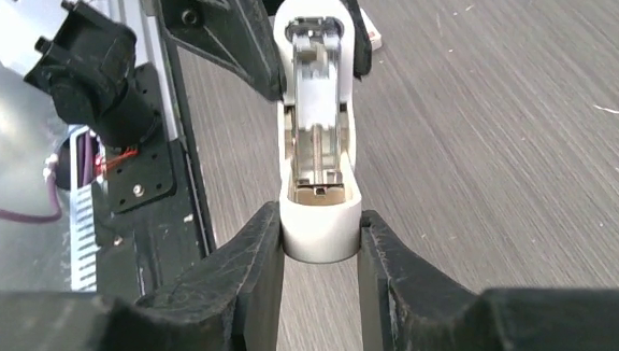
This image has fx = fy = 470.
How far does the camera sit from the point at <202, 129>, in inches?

About 20.0 in.

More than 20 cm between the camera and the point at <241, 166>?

Yes.

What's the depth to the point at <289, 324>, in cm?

About 37.6 cm.

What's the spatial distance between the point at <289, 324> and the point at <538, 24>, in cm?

About 38.5 cm.

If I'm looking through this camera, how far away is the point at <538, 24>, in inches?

About 18.3 in.

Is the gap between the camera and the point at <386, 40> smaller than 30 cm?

No.

